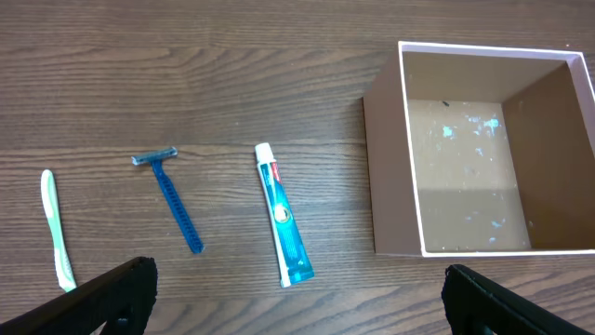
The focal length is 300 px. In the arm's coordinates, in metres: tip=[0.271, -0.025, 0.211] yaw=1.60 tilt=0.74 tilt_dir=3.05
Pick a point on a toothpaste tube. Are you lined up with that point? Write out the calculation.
Toothpaste tube: pixel (296, 270)
Going straight down, the gripper lands at: (272, 261)
Error right in the picture ≈ 0.023 m
Error up in the picture ≈ -0.008 m
Picture right, in the arm's axes = (cos(yaw), sin(yaw)) = (cos(1.60), sin(1.60)) = (-0.029, 1.000)
Picture up, in the arm's axes = (-sin(yaw), cos(yaw)) = (-1.000, -0.029)
Move = error right × picture right + error up × picture up = 0.023 × (-0.029, 1.000) + (-0.008) × (-1.000, -0.029) = (0.007, 0.023) m
New position = tip + move = (0.271, -0.025) + (0.007, 0.023) = (0.278, -0.002) m
Length of the move = √(0.007² + 0.023²) = 0.024 m
Lined up (within 0.02 m)? 0.024 ≥ 0.02, so no
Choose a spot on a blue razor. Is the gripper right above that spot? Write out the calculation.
Blue razor: pixel (153, 157)
Going straight down, the gripper lands at: (272, 261)
Error right in the picture ≈ -0.123 m
Error up in the picture ≈ 0.099 m
Picture right, in the arm's axes = (cos(yaw), sin(yaw)) = (cos(1.60), sin(1.60)) = (-0.029, 1.000)
Picture up, in the arm's axes = (-sin(yaw), cos(yaw)) = (-1.000, -0.029)
Move = error right × picture right + error up × picture up = -0.123 × (-0.029, 1.000) + 0.099 × (-1.000, -0.029) = (-0.095, -0.126) m
New position = tip + move = (0.271, -0.025) + (-0.095, -0.126) = (0.176, -0.151) m
Length of the move = √((-0.095)² + (-0.126)²) = 0.158 m
Lined up (within 0.02 m)? 0.158 ≥ 0.02, so no
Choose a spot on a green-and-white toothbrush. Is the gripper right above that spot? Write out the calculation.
Green-and-white toothbrush: pixel (46, 194)
Going straight down, the gripper lands at: (272, 261)
Error right in the picture ≈ -0.222 m
Error up in the picture ≈ 0.060 m
Picture right, in the arm's axes = (cos(yaw), sin(yaw)) = (cos(1.60), sin(1.60)) = (-0.029, 1.000)
Picture up, in the arm's axes = (-sin(yaw), cos(yaw)) = (-1.000, -0.029)
Move = error right × picture right + error up × picture up = -0.222 × (-0.029, 1.000) + 0.060 × (-1.000, -0.029) = (-0.054, -0.224) m
New position = tip + move = (0.271, -0.025) + (-0.054, -0.224) = (0.217, -0.249) m
Length of the move = √((-0.054)² + (-0.224)²) = 0.230 m
Lined up (within 0.02 m)? 0.230 ≥ 0.02, so no
